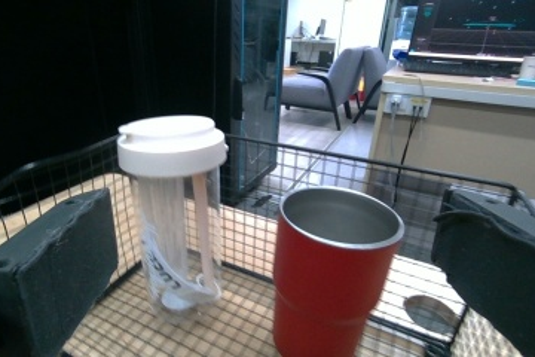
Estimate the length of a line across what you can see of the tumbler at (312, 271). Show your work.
Physical size ≈ 7.7 cm
Opposite edges: (273, 268), (385, 278)
Size in the image = √((385 − 273)² + (278 − 268)²) = 112 px
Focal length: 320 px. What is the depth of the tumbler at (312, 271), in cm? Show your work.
Depth = focal length × physical size / size in the image = 320 × 7.7 / 112 = 22.0 cm
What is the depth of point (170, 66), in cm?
138.1
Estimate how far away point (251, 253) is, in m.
0.411
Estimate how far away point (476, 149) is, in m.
1.277
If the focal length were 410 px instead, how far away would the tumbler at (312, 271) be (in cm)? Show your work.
Depth = focal length × physical size / size in the image = 410 × 7.7 / 112 = 28.2 cm
